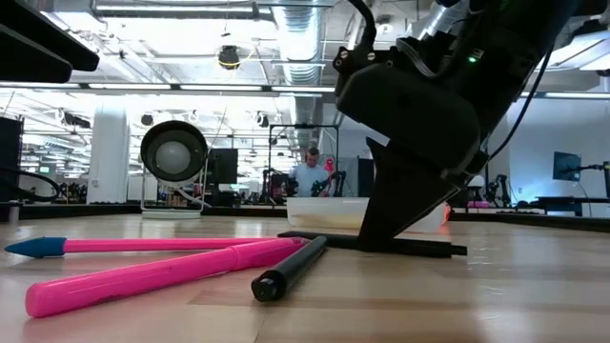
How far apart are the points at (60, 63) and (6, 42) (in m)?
0.021
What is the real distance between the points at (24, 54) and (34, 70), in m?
0.008
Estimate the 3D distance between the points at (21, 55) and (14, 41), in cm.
0.7
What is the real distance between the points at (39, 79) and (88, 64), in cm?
4.9
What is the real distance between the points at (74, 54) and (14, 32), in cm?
4.9
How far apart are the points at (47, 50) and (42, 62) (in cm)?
0.7
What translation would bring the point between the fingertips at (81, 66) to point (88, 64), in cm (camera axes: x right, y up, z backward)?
-0.9, 0.7, -1.8
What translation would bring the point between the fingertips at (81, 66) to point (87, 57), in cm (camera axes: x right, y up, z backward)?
-0.8, 1.1, -1.6
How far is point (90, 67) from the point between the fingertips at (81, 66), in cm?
2.1
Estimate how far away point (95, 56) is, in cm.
20.2
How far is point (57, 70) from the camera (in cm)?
16.1
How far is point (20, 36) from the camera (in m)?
0.151
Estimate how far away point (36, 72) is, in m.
0.157
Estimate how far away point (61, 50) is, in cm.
19.6
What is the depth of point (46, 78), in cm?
16.0
